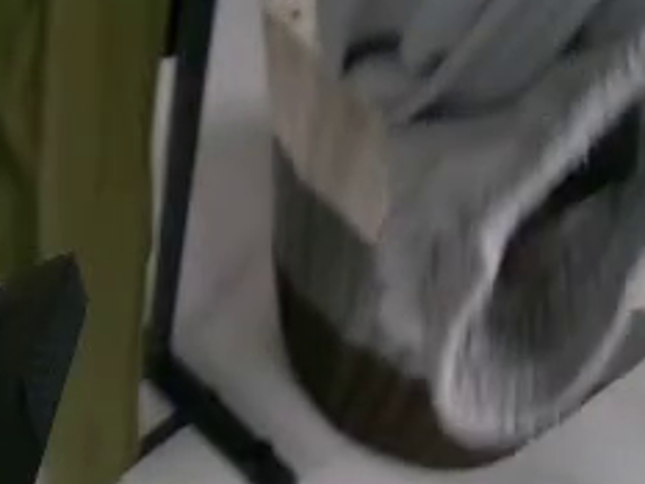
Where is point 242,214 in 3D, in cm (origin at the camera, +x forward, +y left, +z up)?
(112.9, 10.0, 3.2)

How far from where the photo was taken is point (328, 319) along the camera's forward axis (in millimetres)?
822

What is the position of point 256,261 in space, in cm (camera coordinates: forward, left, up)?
(108.8, 8.0, -2.5)

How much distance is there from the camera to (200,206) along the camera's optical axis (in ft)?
3.69

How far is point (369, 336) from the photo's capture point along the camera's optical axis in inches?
31.27

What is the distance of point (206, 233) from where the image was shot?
3.606 ft

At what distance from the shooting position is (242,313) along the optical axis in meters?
1.04

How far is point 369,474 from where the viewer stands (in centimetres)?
95.1

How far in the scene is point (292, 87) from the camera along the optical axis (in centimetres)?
68.7

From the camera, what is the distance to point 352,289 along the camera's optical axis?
2.490ft

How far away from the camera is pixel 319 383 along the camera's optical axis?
36.06 inches
